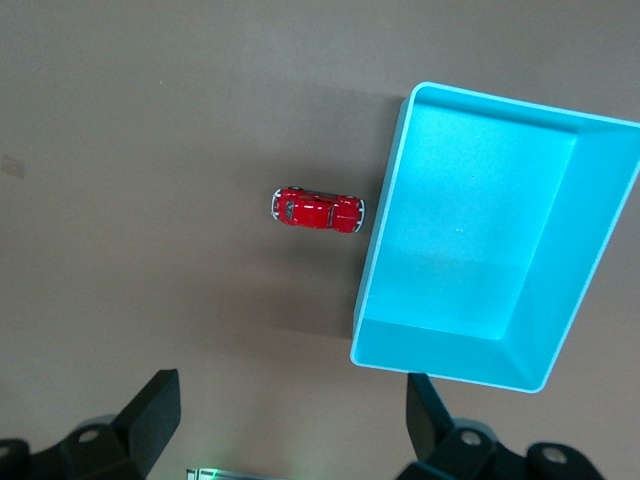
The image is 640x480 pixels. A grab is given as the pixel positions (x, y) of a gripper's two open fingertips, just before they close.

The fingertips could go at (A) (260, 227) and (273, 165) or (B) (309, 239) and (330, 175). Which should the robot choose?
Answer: B

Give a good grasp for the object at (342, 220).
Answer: [[315, 229], [321, 184]]

